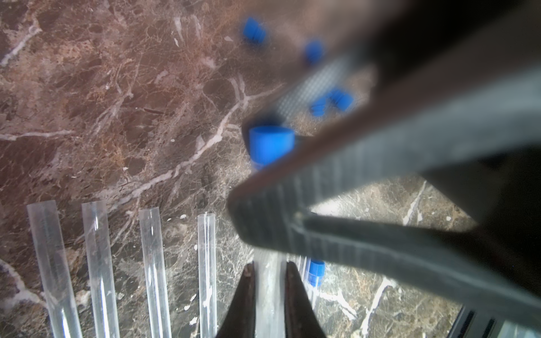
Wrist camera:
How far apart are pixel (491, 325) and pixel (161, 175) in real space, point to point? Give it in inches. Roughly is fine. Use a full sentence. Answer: A straight line from pixel (491, 325) to pixel (161, 175) would be 16 inches long.
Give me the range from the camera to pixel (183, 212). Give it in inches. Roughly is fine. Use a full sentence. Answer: The camera sees pixel (183, 212) at a depth of 7 inches.
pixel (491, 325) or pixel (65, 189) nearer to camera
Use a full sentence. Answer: Comparing pixel (491, 325) and pixel (65, 189), the smaller distance from the camera belongs to pixel (65, 189).
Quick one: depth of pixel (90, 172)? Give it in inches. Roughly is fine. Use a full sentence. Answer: The camera sees pixel (90, 172) at a depth of 6 inches.
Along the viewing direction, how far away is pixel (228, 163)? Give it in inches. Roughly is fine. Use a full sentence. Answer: From the viewpoint of this photo, pixel (228, 163) is 7 inches away.
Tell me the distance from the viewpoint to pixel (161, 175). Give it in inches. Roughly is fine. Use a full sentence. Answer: From the lens, pixel (161, 175) is about 7 inches away.
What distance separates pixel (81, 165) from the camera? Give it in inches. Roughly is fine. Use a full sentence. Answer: In camera coordinates, pixel (81, 165) has a depth of 6 inches.
